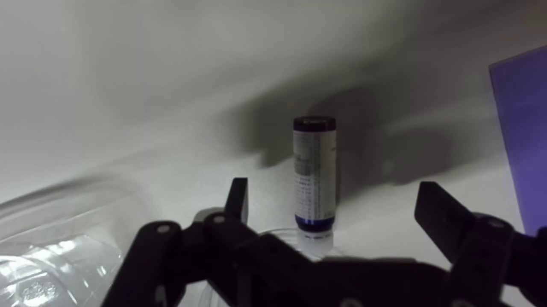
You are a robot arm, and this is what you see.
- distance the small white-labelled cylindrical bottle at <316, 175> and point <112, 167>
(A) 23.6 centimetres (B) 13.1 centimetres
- B
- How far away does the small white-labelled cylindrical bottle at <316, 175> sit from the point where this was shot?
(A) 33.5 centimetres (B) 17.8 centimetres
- B
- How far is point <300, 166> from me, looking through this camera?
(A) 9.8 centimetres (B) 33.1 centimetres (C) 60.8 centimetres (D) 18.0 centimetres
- D
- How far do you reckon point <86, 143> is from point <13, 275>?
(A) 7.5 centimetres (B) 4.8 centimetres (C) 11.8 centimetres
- C
